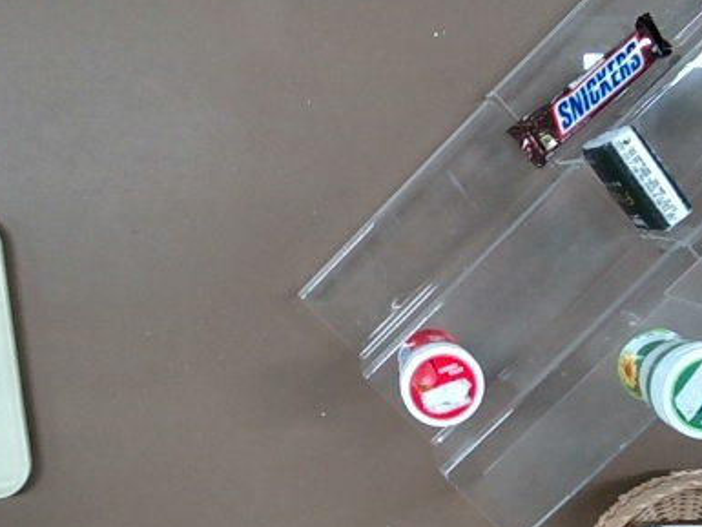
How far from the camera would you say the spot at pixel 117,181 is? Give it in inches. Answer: 24.6
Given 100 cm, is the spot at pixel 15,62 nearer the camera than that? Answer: yes
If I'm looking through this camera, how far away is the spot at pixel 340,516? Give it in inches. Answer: 25.3
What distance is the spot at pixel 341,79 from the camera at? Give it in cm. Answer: 61.0
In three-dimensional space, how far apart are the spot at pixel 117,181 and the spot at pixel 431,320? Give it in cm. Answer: 29.1
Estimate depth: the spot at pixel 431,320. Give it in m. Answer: 0.614
